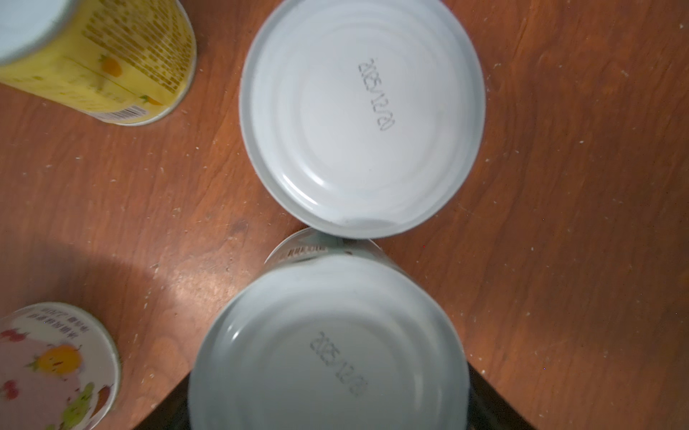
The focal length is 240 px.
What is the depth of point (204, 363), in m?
0.063
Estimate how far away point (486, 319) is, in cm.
14.3
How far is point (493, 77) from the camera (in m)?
0.136
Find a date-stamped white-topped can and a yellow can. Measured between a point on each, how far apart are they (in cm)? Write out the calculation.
Date-stamped white-topped can: pixel (362, 97), depth: about 7.5 cm
Yellow can: pixel (101, 56), depth: about 8.9 cm
Offset across the image: about 9.6 cm
Depth offset = 8.9 - 7.5 = 1.4 cm
Total distance = sqrt(offset across the image^2 + depth offset^2) = sqrt(9.6^2 + 1.4^2) = 9.7 cm
